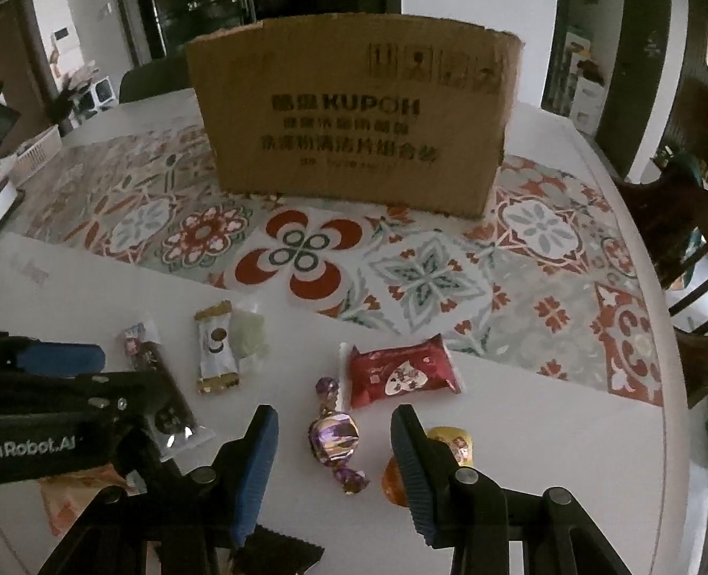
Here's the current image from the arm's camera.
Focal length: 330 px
From where the picture was taken, pixel column 493, row 333 is about 18 cm away.
From where the picture was taken, pixel column 271, row 488 is about 13 cm away.
From where the picture was taken, pixel column 203, row 485 is about 6 cm away.
From where the picture was taken, pixel column 189, row 104 is about 55 cm away.
